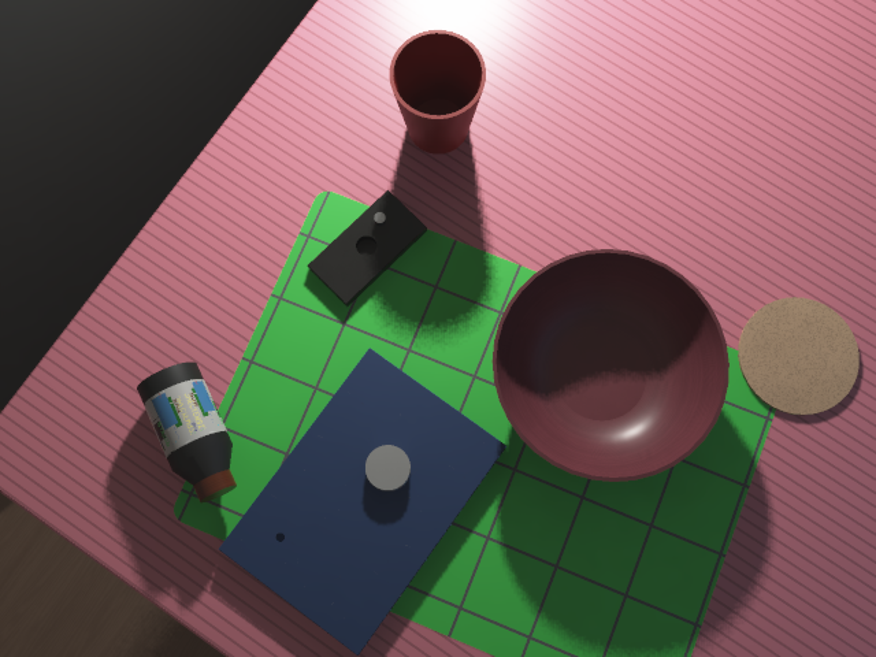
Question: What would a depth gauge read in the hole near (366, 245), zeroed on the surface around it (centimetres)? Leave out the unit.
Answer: 1

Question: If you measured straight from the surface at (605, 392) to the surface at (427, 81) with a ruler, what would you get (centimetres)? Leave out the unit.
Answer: 29

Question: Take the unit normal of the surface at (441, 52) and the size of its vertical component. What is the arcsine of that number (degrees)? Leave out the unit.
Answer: 7

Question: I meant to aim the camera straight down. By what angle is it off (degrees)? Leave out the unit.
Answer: 13

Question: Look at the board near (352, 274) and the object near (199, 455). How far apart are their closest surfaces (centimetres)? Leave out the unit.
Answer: 12

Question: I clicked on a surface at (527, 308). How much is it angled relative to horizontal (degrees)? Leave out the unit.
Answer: 60

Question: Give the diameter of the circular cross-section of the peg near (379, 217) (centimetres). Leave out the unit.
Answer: 1

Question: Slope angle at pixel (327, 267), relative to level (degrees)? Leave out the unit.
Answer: 0

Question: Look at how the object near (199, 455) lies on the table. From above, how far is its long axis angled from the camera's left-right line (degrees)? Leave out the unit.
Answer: 64

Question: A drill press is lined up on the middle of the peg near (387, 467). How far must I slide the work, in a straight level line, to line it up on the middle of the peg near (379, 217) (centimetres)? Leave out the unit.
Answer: 20

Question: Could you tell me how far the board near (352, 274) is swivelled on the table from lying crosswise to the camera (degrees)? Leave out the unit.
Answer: 45

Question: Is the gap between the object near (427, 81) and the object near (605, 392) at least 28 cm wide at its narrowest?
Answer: No

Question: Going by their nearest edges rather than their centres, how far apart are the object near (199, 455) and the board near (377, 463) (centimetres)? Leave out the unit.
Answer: 2

